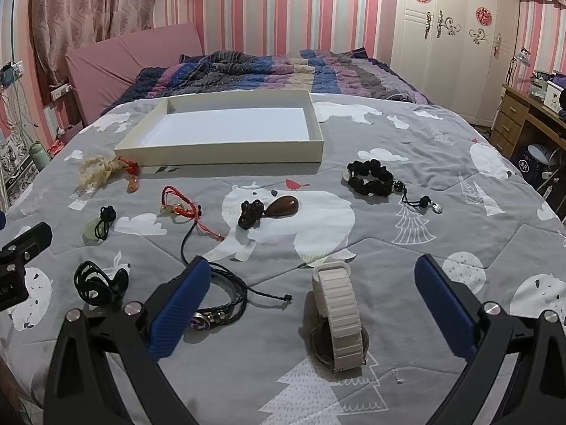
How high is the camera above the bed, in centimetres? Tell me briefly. It's 19.1 cm up.
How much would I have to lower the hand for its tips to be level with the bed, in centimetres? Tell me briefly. I'd estimate 8.3 cm.
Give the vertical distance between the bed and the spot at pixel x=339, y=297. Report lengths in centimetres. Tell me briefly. Its height is 3.7 cm.
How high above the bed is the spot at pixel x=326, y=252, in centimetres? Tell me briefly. It's 0.0 cm up.
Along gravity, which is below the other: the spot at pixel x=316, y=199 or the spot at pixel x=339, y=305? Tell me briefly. It's the spot at pixel x=316, y=199.
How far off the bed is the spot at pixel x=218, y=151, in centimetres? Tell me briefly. Its height is 2.2 cm.
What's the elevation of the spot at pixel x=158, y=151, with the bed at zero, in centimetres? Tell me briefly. It's 2.8 cm up.
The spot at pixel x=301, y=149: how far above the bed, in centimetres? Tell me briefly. Its height is 2.2 cm.
